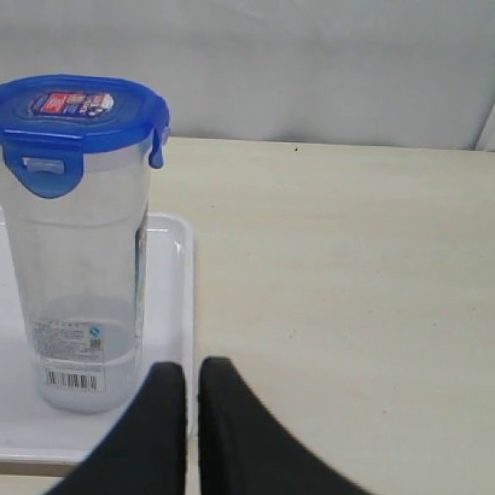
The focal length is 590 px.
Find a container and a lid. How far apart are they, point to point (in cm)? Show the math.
Container: at (74, 143), depth ≈ 23.2 cm
Lid: at (57, 118), depth ≈ 24.4 cm
Gap across the image ≈ 1.5 cm
Depth gap = 24.4 - 23.2 = 1.2 cm
Total distance = √(gap across the image² + depth gap²) = √(1.5² + 1.2²) = 1.9 cm
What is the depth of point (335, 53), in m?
0.62
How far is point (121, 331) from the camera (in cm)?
32.0
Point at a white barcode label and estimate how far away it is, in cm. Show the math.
Position in the image: (79, 382)
Edge pixels: (46, 378), (103, 383)
Span in pixels = √((103 - 46)² + (383 - 378)²) = 57 px
Real span ≈ 3.3 cm
Distance from the camera = focal length × real span / span in pixels = 590 × 3.3 / 57 = 34.2 cm
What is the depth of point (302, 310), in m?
0.44
